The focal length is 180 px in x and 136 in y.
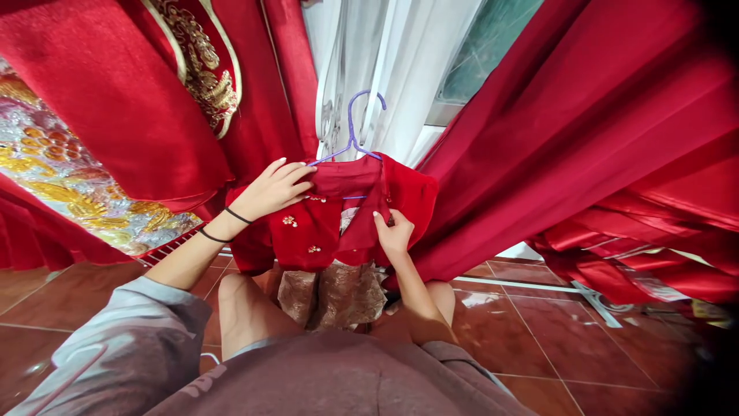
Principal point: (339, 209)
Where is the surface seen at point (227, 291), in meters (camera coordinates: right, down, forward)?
(-0.321, 0.314, 0.522)

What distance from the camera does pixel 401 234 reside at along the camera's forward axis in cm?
31.0

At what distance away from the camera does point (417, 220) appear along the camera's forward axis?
441 millimetres

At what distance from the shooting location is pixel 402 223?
1.029 feet

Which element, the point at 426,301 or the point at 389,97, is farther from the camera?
the point at 389,97

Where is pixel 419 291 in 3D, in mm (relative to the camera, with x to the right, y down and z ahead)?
(135, 186, 306)

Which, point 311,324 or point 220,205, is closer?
point 220,205

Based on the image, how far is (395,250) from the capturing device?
31.0 cm

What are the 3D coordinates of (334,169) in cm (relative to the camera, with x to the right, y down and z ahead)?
(-0.8, -8.9, 30.9)

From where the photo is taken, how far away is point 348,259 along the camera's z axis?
53.0 centimetres

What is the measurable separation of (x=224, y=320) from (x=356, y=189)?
0.536 metres

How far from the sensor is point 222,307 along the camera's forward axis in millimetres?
484

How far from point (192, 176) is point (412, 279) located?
1.299 ft

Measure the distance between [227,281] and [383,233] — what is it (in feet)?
1.751

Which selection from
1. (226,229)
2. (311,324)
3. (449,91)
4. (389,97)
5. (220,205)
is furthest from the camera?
(311,324)

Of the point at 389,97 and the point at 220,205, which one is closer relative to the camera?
the point at 220,205

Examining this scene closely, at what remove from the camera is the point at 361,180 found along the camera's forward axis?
0.337 meters

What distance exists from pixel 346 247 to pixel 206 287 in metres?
1.050

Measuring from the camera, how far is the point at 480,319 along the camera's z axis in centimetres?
101.4

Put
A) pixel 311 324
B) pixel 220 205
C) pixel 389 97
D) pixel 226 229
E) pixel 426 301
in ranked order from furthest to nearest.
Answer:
pixel 311 324 > pixel 389 97 > pixel 220 205 > pixel 426 301 > pixel 226 229

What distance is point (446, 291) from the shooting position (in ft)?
1.843

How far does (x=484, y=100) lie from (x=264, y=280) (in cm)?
127.9

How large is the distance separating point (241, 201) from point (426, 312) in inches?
14.82
